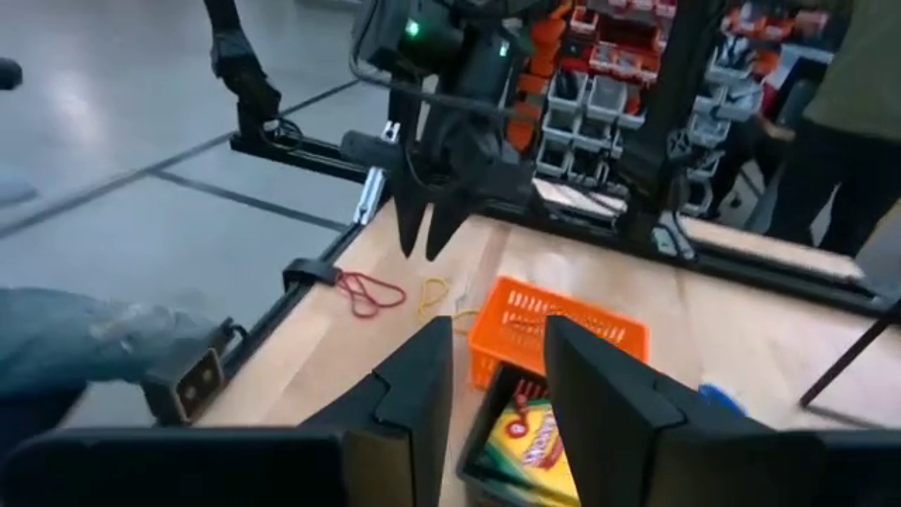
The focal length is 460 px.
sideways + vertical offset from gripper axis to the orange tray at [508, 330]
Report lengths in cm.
Right by 4.8 cm and down by 18.5 cm.
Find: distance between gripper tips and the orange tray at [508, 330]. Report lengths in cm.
37.5 cm.
